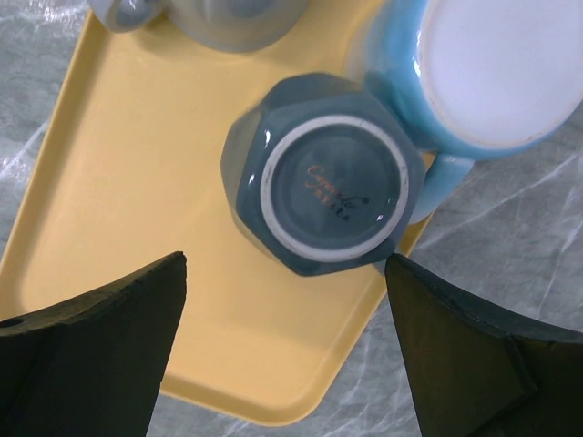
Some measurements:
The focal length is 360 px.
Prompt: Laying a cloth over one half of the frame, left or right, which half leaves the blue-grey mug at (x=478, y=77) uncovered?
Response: Left

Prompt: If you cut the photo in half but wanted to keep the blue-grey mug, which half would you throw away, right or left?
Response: Left

